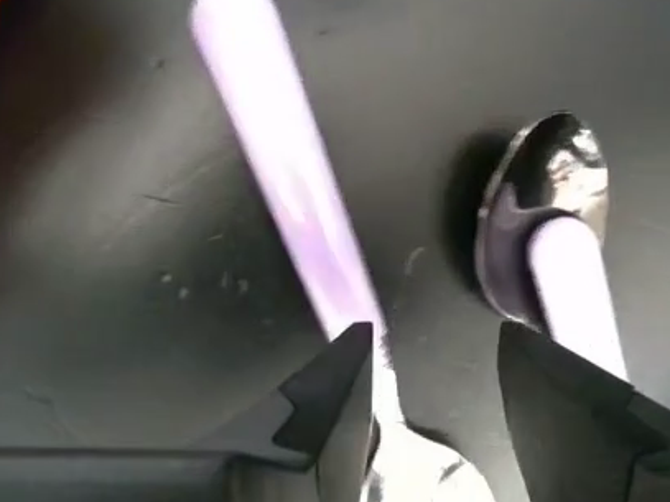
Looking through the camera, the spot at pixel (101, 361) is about 12 cm away.
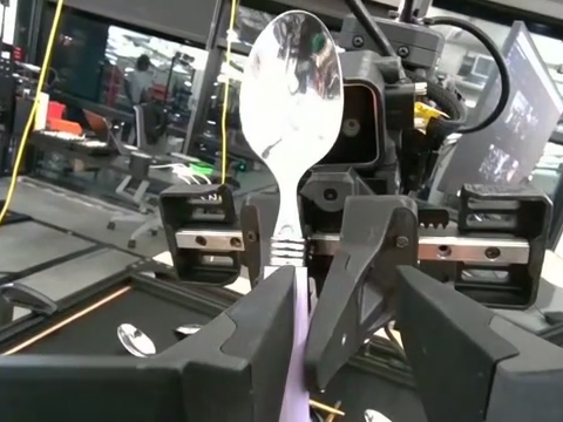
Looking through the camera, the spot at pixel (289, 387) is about 11 cm away.
